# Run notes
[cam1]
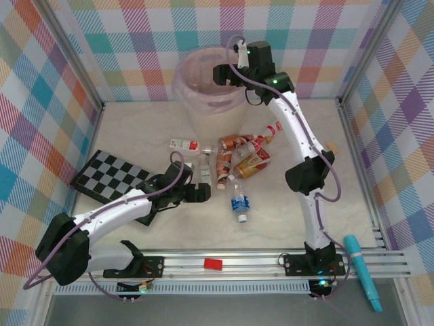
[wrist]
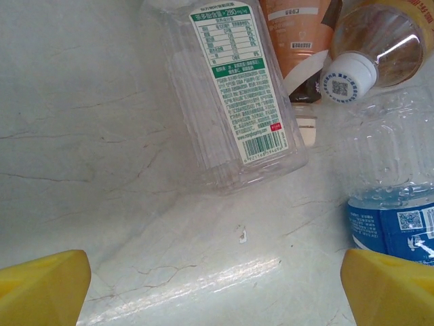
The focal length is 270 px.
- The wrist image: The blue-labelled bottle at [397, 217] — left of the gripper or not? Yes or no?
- no
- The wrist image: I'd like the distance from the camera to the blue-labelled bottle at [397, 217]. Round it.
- about 16 centimetres
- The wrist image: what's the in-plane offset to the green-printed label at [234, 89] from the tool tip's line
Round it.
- 1 centimetre to the right and 5 centimetres up
